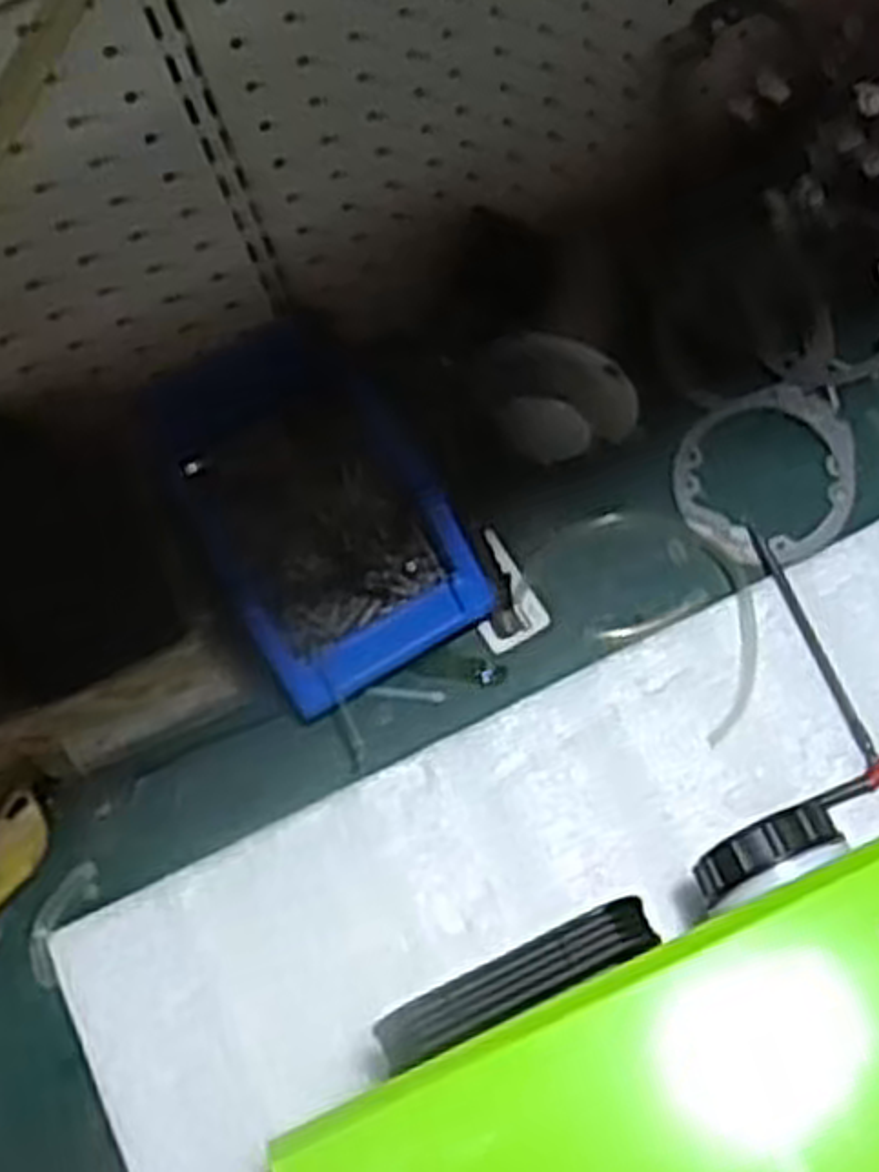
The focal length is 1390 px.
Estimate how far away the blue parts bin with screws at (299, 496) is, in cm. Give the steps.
Edges: (222, 348), (404, 667)
Real size ≈ 18.9 cm
Apparent size = √((404 − 222)² + (667 − 348)²) = 367 px
Distance = focal length × real size ÷ apparent size = 1390 × 18.9 ÷ 367 = 71.6 cm
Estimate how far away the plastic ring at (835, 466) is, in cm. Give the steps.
Edges: (670, 473), (858, 473)
Real size ≈ 10.4 cm
Apparent size = 858 − 670 = 188 px
Distance = focal length × real size ÷ apparent size = 1390 × 10.4 ÷ 188 = 76.9 cm
